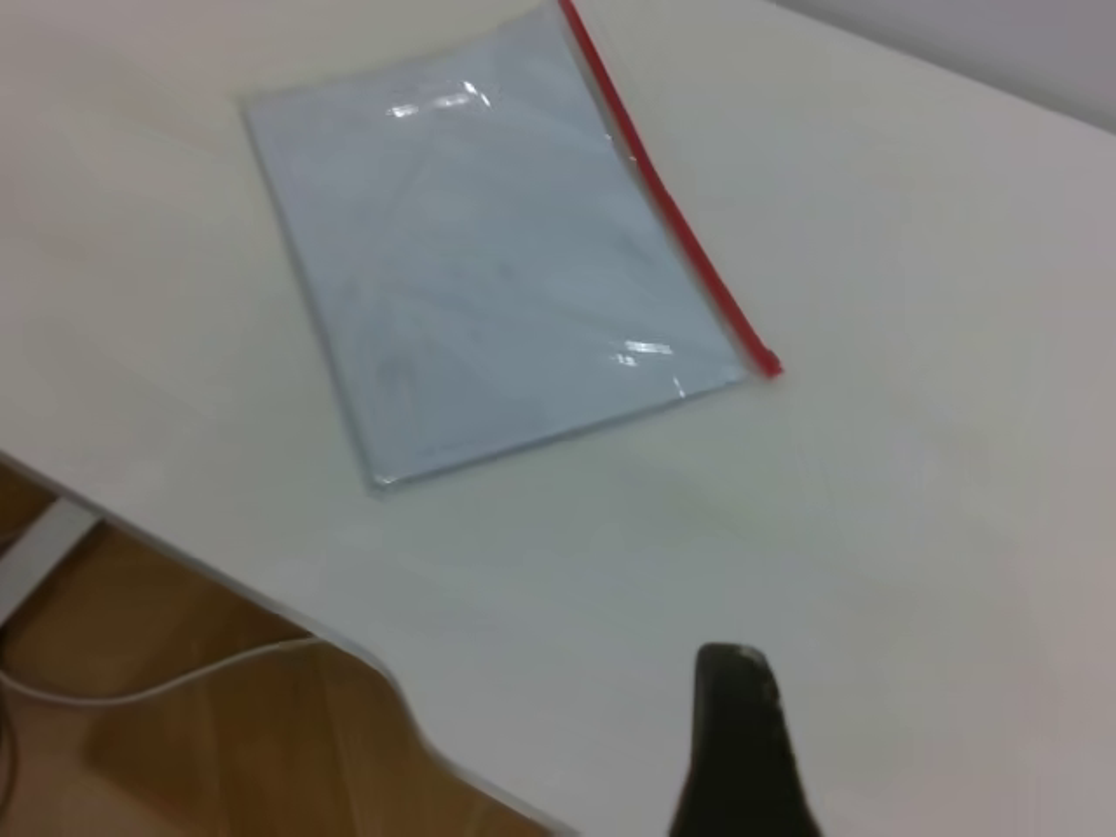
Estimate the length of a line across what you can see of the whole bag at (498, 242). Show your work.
True size ≈ 23.1 cm
Opposite edges: (310, 305), (662, 189)
Size in pixels = √((662 - 310)² + (305 - 189)²) = 371 px
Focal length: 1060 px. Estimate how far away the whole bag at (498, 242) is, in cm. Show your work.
Distance = focal length · true size / size in pixels = 1060 · 23.1 / 371 = 66.0 cm
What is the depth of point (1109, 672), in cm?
51.2
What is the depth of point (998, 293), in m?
0.642
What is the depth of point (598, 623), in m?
0.508
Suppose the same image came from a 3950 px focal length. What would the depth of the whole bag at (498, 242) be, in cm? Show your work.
Distance = focal length · true size / size in pixels = 3950 · 23.1 / 371 = 245.9 cm
